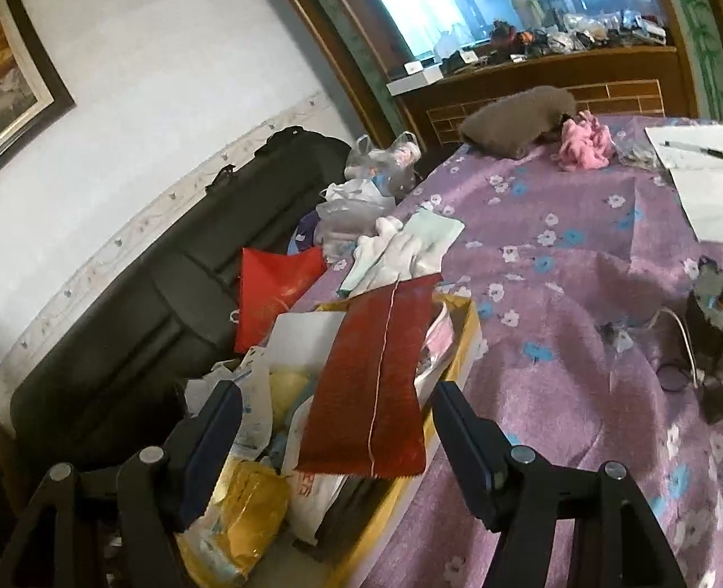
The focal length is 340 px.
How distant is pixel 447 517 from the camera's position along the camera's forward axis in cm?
18.6

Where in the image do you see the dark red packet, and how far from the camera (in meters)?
(373, 381), 0.204 meters

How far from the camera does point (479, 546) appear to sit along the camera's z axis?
16.0cm

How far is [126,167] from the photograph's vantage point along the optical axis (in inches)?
42.07

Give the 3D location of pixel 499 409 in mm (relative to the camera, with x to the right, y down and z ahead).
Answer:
(97, 80, 218)

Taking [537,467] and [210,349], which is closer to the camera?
[537,467]

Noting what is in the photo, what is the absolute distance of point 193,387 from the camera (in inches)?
32.83

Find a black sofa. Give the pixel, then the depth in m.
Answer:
[144, 318], 0.983 m

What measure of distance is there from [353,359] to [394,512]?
0.10 m

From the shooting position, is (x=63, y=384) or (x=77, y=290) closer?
(x=63, y=384)

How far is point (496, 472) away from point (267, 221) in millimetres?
1292

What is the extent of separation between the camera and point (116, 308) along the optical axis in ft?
3.10

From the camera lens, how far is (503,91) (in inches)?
39.51

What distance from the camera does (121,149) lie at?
104.1cm

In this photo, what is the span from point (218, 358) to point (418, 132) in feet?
4.09

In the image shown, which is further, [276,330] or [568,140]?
[568,140]

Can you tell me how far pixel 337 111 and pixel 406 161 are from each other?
78.7 centimetres

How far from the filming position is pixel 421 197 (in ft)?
1.77

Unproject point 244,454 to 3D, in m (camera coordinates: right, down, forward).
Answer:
(-0.096, 0.135, 0.254)

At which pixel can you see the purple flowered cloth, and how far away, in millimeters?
(563, 419), 198 millimeters
